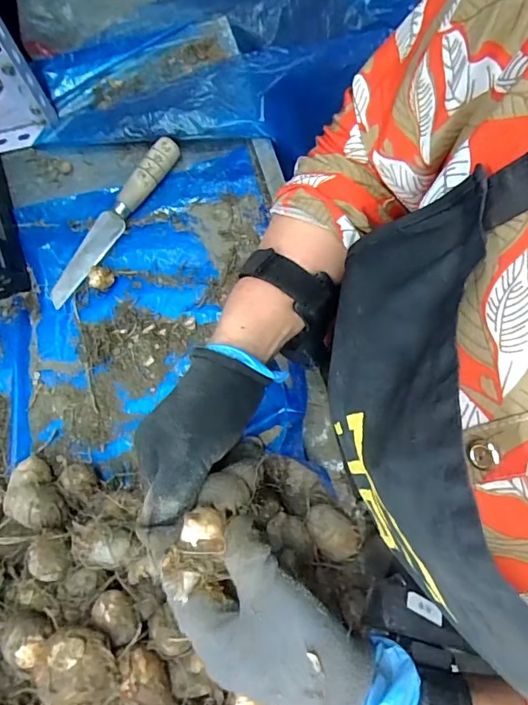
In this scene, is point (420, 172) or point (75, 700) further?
point (75, 700)

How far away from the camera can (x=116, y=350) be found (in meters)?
0.46

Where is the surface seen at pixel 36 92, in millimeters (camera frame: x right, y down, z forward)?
(-233, -266, 477)

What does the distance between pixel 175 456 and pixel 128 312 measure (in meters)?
0.23

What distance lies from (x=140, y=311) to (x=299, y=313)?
21.4 centimetres

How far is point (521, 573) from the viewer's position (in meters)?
0.18

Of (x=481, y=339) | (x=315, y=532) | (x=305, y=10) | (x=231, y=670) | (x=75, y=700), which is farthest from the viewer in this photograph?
(x=305, y=10)

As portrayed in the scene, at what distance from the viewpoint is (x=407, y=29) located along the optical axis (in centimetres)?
27.3

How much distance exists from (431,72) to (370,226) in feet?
0.32

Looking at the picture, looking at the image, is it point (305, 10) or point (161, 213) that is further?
point (305, 10)

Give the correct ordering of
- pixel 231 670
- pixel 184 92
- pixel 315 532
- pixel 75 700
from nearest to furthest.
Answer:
pixel 231 670
pixel 75 700
pixel 315 532
pixel 184 92

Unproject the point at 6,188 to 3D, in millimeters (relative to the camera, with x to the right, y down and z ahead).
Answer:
(-280, -178, 505)

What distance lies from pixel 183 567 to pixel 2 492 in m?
0.24

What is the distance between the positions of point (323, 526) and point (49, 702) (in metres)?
0.22

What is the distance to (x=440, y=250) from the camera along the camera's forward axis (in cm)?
19.8

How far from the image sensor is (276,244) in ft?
1.03

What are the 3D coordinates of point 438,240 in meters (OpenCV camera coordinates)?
(0.075, -0.048, 0.201)

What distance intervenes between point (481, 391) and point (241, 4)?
601mm

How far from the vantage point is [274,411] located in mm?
429

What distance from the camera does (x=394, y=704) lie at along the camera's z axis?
0.784 feet

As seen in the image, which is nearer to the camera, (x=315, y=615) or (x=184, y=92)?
(x=315, y=615)

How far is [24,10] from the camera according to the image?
2.656 ft

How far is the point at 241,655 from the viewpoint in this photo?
24.5 cm
